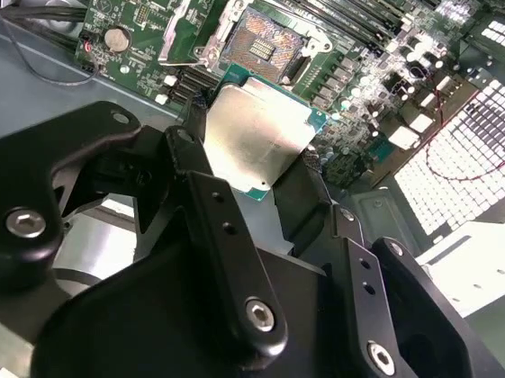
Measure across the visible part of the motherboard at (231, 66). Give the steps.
Physical size ~ 32.4 cm
Endpoints: (85, 66), (460, 66)
Size in the image = 460 - 85 = 375 px
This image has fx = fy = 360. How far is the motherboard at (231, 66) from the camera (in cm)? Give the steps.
Distance = focal length * physical size / size in the image = 360 * 32.4 / 375 = 31.1 cm
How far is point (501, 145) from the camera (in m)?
0.249
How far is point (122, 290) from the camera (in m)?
0.065
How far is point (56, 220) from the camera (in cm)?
6.6
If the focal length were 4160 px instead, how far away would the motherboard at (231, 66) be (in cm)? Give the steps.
Distance = focal length * physical size / size in the image = 4160 * 32.4 / 375 = 359.4 cm
